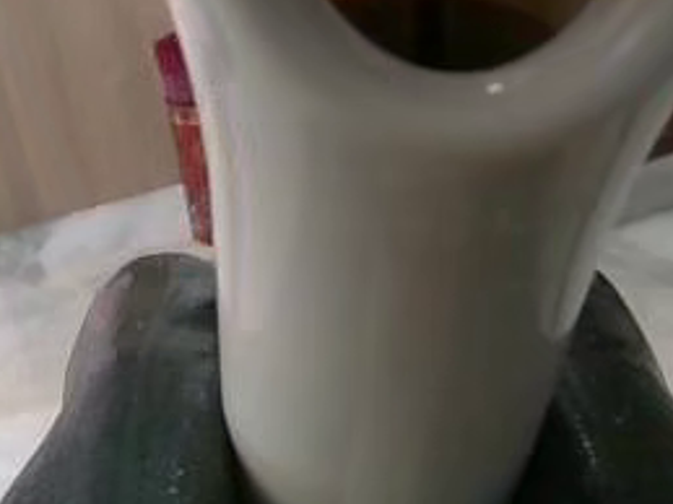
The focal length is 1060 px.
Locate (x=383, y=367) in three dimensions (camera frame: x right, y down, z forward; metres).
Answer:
(0.003, 0.006, 0.060)

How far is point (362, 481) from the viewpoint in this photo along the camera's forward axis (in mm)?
65

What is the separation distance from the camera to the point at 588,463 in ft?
0.221

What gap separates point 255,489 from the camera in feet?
0.230

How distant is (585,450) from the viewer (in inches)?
2.69

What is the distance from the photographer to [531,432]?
6.9 cm

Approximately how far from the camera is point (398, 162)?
59 mm

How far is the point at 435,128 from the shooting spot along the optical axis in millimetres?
60

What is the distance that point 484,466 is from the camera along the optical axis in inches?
2.64

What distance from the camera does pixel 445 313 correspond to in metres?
0.059
